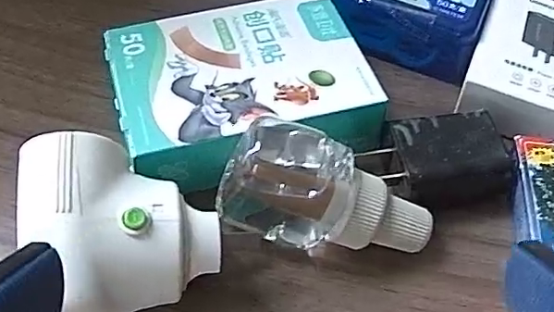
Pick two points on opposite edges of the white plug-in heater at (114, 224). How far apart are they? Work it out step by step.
Physical size ≈ 5.9 cm
Edges: (81, 131), (146, 310)
Size in the image = √((146 − 81)² + (310 − 131)²) = 190 px
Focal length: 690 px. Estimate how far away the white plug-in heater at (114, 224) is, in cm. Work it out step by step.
Distance = focal length × physical size ÷ size in the image = 690 × 5.9 ÷ 190 = 21.4 cm
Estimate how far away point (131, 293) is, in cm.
20.2
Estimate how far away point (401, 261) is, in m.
0.247
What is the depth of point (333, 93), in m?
0.261
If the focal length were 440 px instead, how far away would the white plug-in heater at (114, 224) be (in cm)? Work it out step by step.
Distance = focal length × physical size ÷ size in the image = 440 × 5.9 ÷ 190 = 13.7 cm
